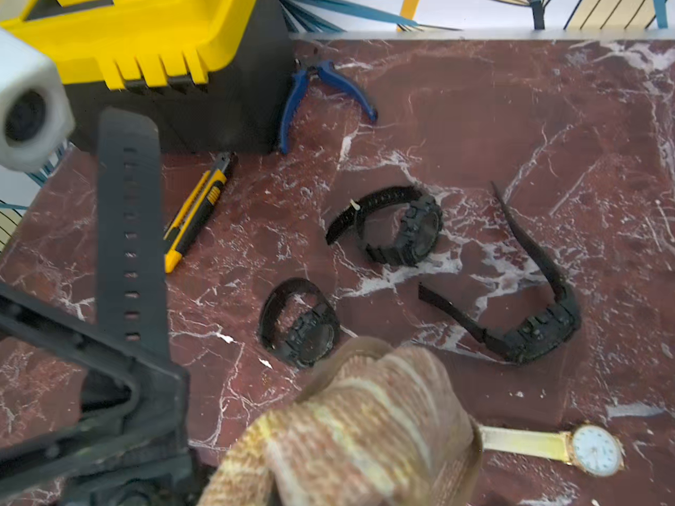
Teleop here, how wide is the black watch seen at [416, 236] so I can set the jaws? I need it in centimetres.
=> 9.0 centimeters
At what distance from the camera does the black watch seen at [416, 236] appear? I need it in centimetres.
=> 30.5 centimeters
